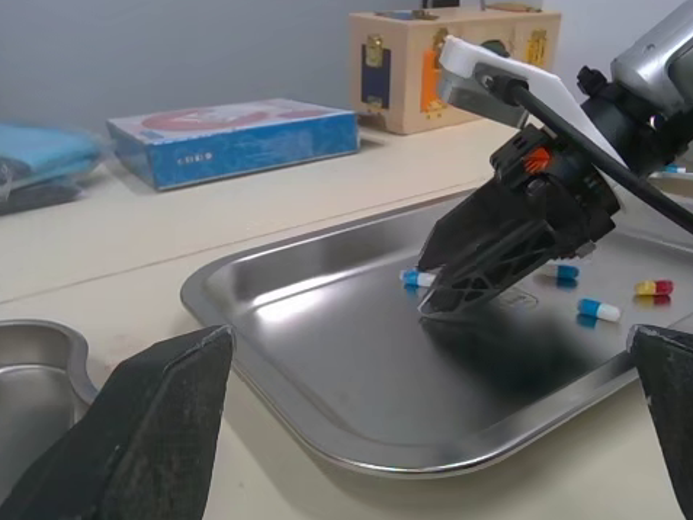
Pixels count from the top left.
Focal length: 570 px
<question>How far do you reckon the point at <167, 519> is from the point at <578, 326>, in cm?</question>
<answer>It's about 23.2 cm.</answer>
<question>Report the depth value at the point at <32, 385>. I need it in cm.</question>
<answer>The point at <32, 385> sits about 25.3 cm away.</answer>
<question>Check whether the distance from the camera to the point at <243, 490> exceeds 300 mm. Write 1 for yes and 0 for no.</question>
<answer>0</answer>
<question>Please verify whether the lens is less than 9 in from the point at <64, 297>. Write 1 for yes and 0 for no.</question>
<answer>0</answer>
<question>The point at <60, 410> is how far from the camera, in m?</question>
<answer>It's about 0.237 m away.</answer>
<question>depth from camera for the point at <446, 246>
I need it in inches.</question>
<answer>Roughly 11.5 in from the viewpoint.</answer>
